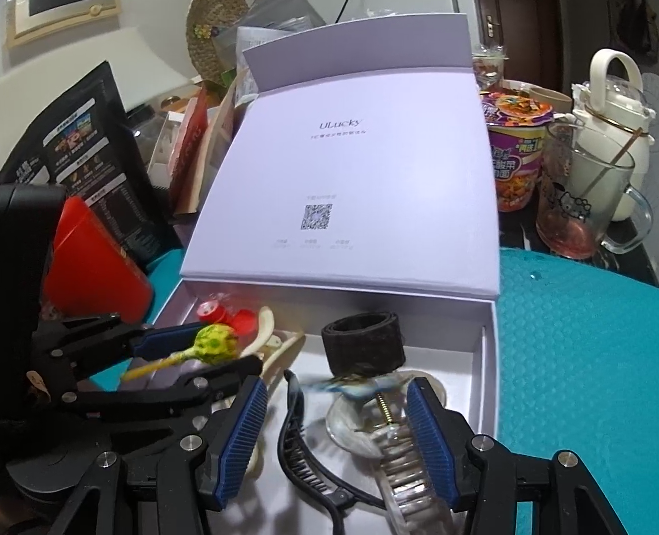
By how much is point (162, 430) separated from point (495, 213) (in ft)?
0.63

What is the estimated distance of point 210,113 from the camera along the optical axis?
0.32m

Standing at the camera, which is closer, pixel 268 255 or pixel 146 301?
pixel 268 255

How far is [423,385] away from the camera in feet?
0.34

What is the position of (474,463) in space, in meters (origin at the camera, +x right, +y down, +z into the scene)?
(0.038, 0.051, 0.062)

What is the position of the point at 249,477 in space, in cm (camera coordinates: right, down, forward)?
(-5.1, 12.8, 15.2)

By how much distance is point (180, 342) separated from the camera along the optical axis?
0.531 feet

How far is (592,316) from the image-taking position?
161 millimetres

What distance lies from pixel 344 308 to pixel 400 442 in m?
0.09

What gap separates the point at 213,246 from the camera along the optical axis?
0.22 m

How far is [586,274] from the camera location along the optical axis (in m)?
0.18

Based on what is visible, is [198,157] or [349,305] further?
[198,157]

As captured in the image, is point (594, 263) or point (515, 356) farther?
point (594, 263)

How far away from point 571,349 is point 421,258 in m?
0.13

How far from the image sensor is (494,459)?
0.191 feet

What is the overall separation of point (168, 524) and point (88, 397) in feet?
0.24

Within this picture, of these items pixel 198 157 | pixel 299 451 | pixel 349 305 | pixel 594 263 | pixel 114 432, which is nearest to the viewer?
pixel 114 432

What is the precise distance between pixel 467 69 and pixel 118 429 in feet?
1.11

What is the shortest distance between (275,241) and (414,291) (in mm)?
95

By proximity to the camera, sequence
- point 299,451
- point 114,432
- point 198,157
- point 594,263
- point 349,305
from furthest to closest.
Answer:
point 198,157 → point 594,263 → point 349,305 → point 299,451 → point 114,432

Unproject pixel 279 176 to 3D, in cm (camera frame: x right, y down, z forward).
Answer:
(-3.8, -6.9, 22.2)

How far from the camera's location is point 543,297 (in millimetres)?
184

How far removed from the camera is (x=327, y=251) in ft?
0.59
